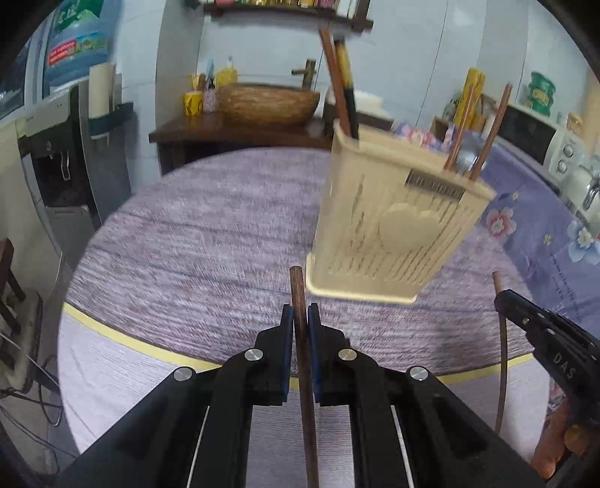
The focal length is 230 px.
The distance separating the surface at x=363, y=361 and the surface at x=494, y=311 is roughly 0.324 metres.
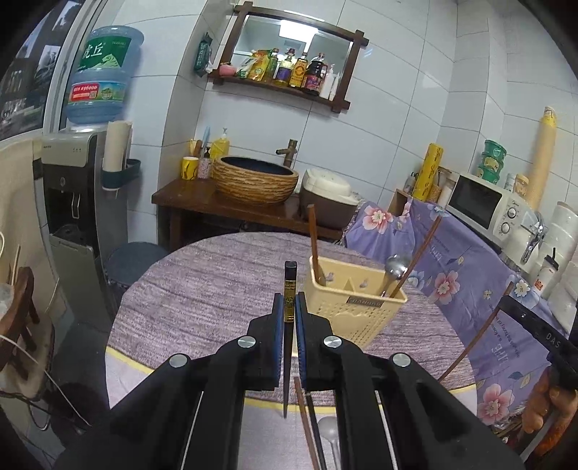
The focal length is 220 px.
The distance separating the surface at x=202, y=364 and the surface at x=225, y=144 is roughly 1.153 metres.
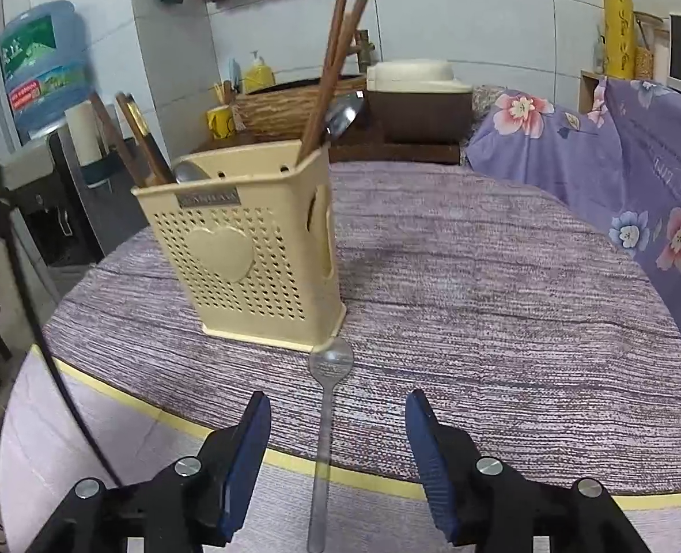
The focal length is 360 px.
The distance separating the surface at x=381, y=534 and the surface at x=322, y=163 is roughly 0.233 metres.
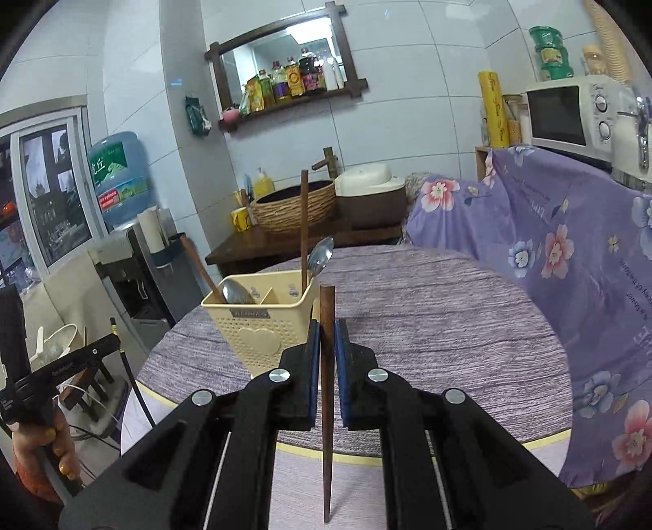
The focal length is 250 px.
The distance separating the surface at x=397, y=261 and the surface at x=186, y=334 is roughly 0.516 metres.
